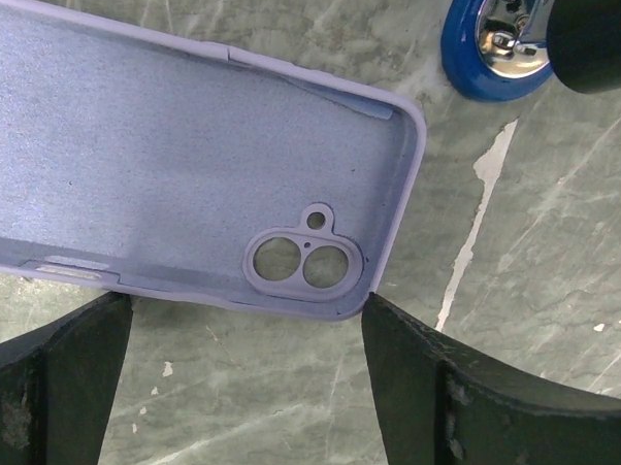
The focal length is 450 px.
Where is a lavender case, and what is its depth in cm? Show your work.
Location: (104, 154)
Opposite edges: (104, 288), (147, 29)
Size in pixels = sqrt((147 - 104)**2 + (288 - 29)**2) = 263 px
Real size ~ 7.8 cm
Depth = focal length * real size / size in pixels = 450 * 7.8 / 263 = 13.3 cm
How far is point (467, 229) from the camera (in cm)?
15.7
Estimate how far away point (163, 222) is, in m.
0.143
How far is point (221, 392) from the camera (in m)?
0.172
